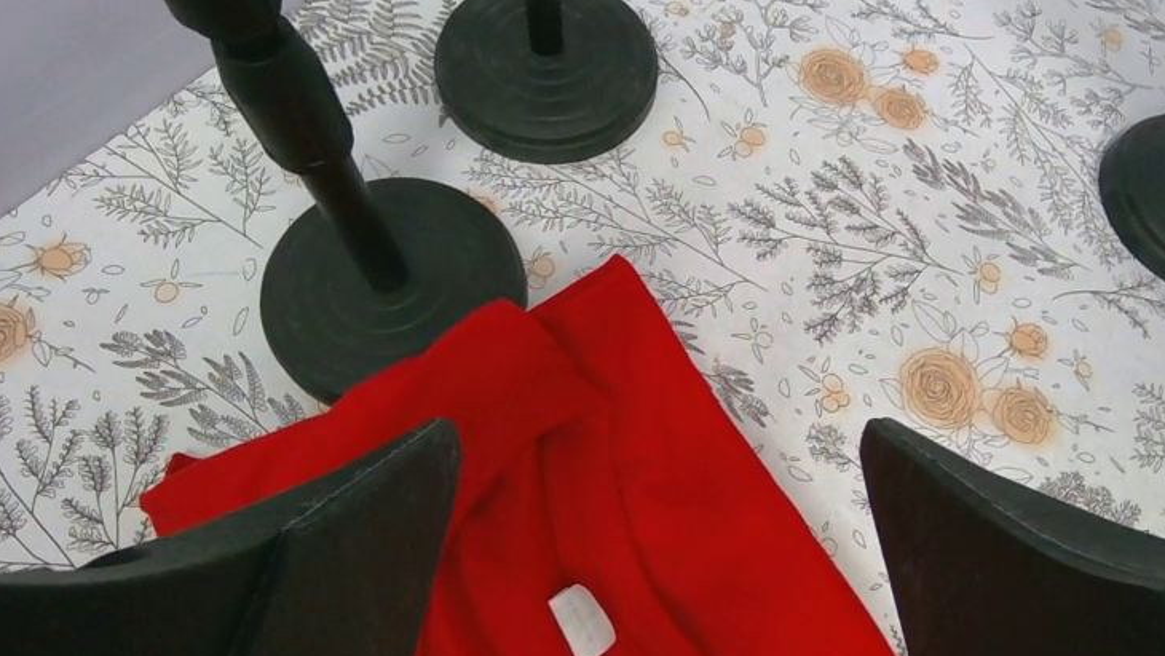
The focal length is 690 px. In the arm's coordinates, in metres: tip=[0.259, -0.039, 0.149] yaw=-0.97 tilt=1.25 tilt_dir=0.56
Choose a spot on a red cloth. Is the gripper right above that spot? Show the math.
Red cloth: at (623, 500)
Spot straight below the gripper: (626, 505)
Offset right in the picture ≈ -0.002 m
Offset up in the picture ≈ 0.001 m
Picture right, in the arm's axes = (cos(yaw), sin(yaw)) = (cos(-0.97), sin(-0.97)) = (0.565, -0.825)
Picture up, in the arm's axes = (-sin(yaw), cos(yaw)) = (0.825, 0.565)
Move = offset right × picture right + offset up × picture up = -0.002 × (0.565, -0.825) + 0.001 × (0.825, 0.565) = (0.000, 0.002) m
New position = tip + move = (0.259, -0.039) + (0.000, 0.002) = (0.259, -0.037) m
Distance to move = √(0.000² + 0.002²) = 0.002 m
Lined up (within 0.02 m)? 0.002 < 0.02, so yes
